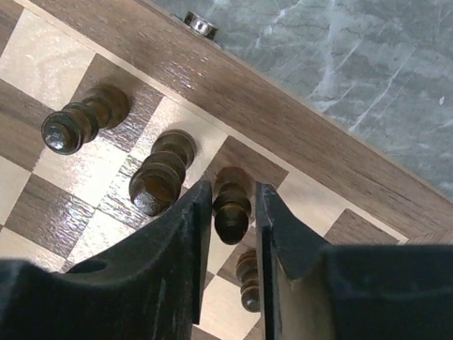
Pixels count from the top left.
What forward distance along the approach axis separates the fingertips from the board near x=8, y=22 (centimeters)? 5.1
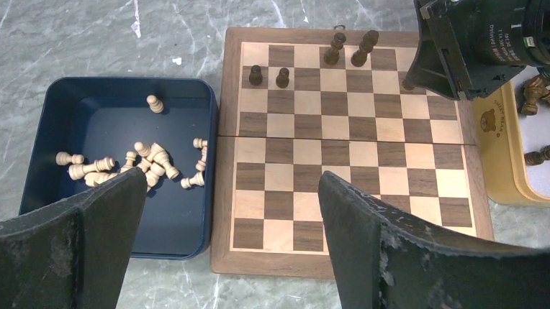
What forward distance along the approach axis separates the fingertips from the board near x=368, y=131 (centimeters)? 14.6
